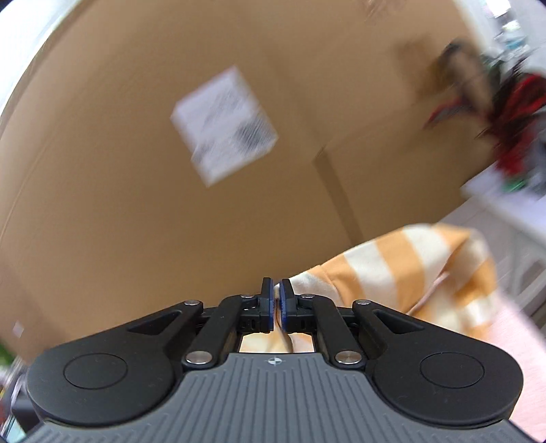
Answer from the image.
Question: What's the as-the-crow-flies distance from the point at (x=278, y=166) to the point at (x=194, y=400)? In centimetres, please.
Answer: 24.9

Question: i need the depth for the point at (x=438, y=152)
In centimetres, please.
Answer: 27.9

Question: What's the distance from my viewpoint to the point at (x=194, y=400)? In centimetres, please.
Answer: 3.9

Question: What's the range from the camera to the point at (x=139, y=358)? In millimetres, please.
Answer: 50

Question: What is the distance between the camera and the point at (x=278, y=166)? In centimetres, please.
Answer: 26.8

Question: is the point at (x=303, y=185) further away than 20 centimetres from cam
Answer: Yes

